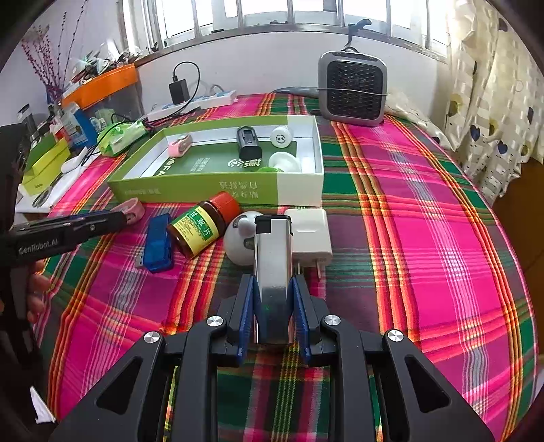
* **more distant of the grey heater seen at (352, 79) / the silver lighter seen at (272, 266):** grey heater
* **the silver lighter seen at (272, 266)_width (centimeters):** 2
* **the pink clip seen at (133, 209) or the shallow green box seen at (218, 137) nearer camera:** pink clip
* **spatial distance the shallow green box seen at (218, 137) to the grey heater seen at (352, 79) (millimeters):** 233
